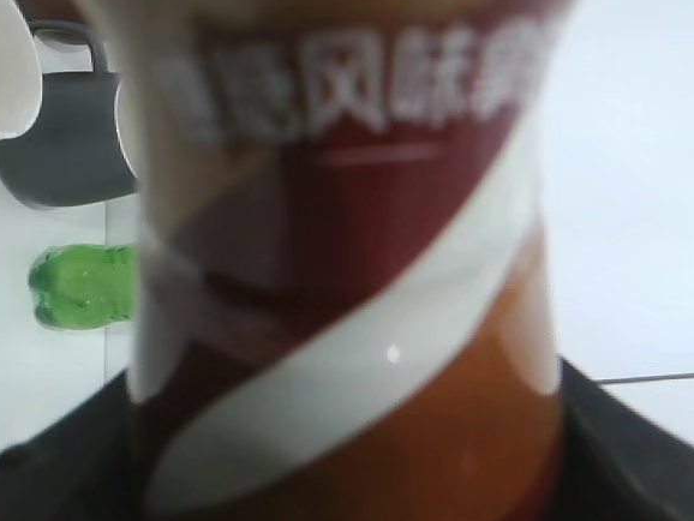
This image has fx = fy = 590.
Prompt: Quick one: depth of the spot at pixel (23, 409)?
Response: 16.4 inches

Prompt: Along the viewing direction, how far away is the spot at pixel (568, 473)?
Response: 3.0 inches

Prompt: What depth would a depth sensor at the camera report for the spot at pixel (64, 337)?
Response: 18.5 inches

Prompt: Work out how far the spot at pixel (569, 397) is from the camera's viewpoint.
Response: 3.4 inches

Prompt: Distance, the spot at pixel (569, 397) to the spot at pixel (107, 328)?
Response: 19.9 inches

Prompt: How far into the scene is the spot at pixel (113, 220), counting from the camera?
Response: 21.7 inches

Prompt: If you measured straight from the spot at pixel (23, 409) to the spot at pixel (113, 220) with a ruler, what would you get?
Response: 7.7 inches

